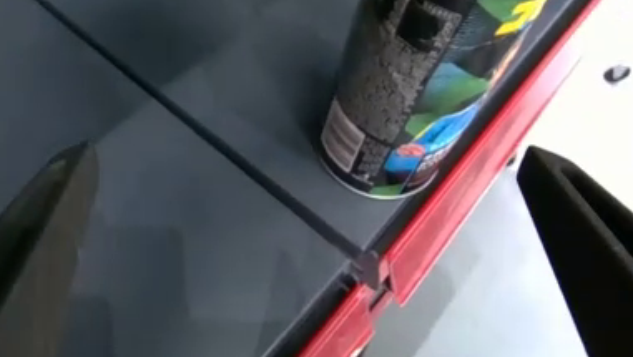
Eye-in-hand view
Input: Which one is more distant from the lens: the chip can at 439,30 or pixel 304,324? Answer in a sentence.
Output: Out of the chip can at 439,30 and pixel 304,324, the one further from the camera is pixel 304,324.
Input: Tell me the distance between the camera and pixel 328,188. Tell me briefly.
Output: The camera sees pixel 328,188 at a depth of 27.7 centimeters.
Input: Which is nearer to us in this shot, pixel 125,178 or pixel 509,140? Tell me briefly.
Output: Depth-wise, of pixel 125,178 and pixel 509,140, the nearer is pixel 125,178.
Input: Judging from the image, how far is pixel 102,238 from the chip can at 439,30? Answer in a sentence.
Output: The vector from pixel 102,238 to the chip can at 439,30 has a length of 16.7 centimeters.
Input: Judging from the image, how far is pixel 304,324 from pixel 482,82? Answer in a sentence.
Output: The direct distance between pixel 304,324 and pixel 482,82 works out to 12.5 centimeters.
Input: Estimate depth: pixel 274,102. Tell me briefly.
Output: Pixel 274,102 appears at a camera distance of 29.9 centimeters.
